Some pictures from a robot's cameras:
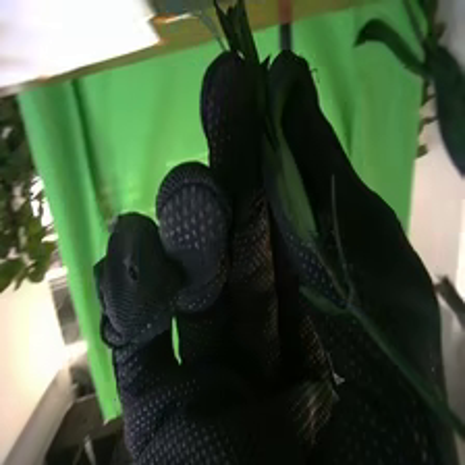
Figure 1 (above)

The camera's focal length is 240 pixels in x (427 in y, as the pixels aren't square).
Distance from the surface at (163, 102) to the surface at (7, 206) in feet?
Approximately 7.4 feet
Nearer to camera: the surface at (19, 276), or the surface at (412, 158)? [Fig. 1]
The surface at (412, 158)
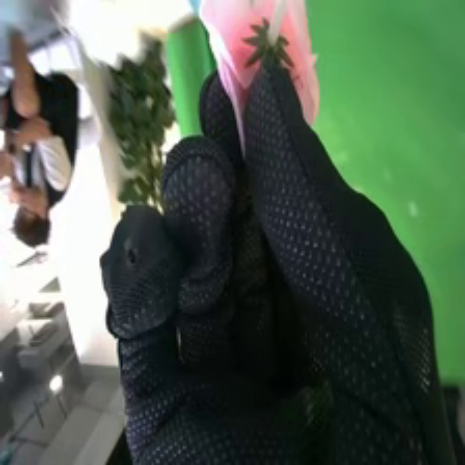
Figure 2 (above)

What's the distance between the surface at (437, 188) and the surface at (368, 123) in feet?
Approximately 1.1 feet
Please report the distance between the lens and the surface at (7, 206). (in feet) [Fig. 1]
Approximately 7.6 feet
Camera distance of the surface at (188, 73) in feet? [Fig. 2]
Approximately 4.1 feet
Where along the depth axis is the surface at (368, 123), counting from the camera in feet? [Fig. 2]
Approximately 3.4 feet
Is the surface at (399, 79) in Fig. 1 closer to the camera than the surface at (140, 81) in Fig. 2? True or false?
True
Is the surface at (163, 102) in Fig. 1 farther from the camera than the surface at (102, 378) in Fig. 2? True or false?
False
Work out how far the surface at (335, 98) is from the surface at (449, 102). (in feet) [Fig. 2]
Approximately 1.4 feet
